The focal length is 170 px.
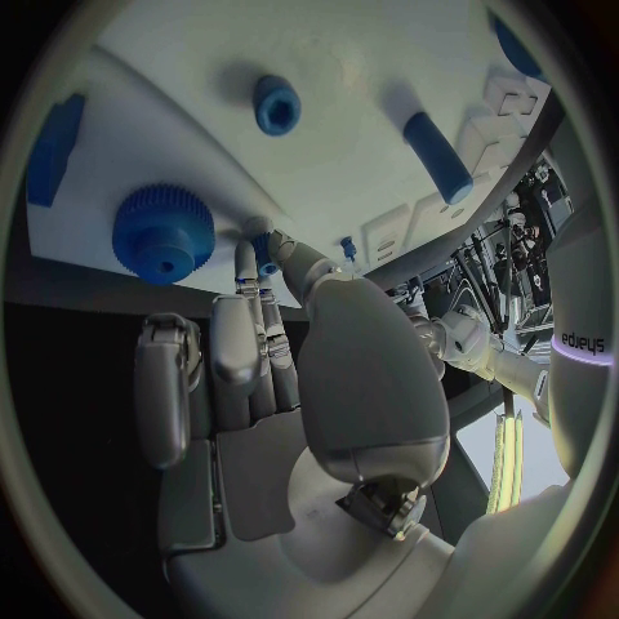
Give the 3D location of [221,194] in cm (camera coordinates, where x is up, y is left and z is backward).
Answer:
(4.9, 4.5, -7.9)

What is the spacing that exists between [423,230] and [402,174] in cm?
14.2

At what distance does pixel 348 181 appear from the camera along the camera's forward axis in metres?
0.092

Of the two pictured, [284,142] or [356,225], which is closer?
[284,142]

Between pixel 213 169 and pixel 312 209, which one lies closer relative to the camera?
pixel 213 169

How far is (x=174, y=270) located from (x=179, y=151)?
5.3 cm

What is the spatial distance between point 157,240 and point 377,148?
0.116 m

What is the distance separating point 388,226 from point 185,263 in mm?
176

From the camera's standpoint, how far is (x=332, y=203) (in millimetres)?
108

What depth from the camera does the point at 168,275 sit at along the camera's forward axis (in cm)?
8.4

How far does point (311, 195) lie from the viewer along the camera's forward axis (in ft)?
0.307

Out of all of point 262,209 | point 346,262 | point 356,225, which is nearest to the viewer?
point 262,209

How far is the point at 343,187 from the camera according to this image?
0.097 meters

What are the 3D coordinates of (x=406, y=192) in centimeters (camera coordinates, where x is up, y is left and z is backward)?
(8.3, -9.1, -12.6)

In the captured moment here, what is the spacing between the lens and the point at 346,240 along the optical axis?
0.553ft

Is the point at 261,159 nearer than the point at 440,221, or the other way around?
the point at 261,159

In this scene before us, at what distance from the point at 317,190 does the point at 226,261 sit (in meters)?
0.089

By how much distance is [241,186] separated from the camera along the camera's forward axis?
0.266 feet

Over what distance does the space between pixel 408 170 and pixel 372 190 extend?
0.028 metres

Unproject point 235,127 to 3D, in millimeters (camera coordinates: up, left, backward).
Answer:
(51, 24, -45)

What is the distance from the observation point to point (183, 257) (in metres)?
0.078

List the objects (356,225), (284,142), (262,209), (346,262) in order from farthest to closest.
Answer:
(346,262)
(356,225)
(262,209)
(284,142)

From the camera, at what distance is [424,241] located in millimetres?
252
